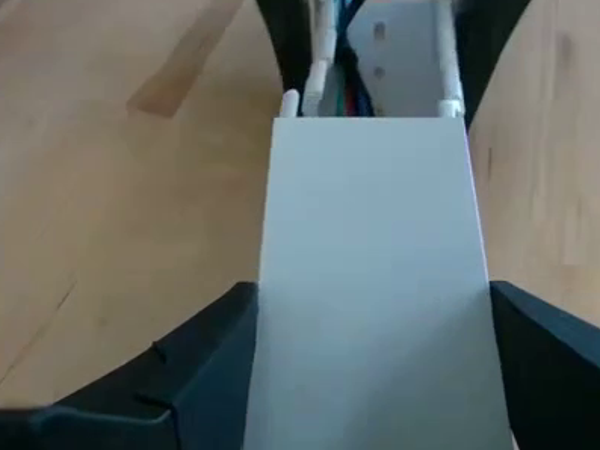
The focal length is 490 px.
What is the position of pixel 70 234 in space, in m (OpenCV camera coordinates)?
(-0.068, 0.003, 0.153)

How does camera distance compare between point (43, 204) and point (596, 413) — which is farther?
point (43, 204)

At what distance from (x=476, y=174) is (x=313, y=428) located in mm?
108

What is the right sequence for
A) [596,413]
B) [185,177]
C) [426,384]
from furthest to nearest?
[185,177]
[426,384]
[596,413]

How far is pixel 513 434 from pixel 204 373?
58mm

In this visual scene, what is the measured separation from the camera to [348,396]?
85 millimetres

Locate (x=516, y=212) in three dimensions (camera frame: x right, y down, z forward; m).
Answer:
(0.070, -0.004, 0.152)

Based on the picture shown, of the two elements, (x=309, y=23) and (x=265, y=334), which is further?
(x=309, y=23)

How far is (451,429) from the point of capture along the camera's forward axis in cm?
8.1

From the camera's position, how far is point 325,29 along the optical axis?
0.134 m

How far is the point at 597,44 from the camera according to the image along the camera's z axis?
189 mm

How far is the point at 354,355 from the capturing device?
0.088 metres

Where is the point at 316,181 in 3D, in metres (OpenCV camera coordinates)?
(0.004, -0.009, 0.106)

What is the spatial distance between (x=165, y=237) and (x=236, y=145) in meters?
0.040

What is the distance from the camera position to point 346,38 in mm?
139

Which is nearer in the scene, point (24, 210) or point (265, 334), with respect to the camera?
point (265, 334)

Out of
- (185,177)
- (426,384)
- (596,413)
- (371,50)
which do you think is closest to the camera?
(596,413)

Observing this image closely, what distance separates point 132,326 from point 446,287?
0.292ft

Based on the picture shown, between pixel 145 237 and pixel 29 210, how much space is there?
0.125 ft

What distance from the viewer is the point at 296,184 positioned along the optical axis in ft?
0.349

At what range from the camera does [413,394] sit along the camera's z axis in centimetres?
8.4

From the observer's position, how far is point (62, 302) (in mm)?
143

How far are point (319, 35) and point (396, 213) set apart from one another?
0.062m
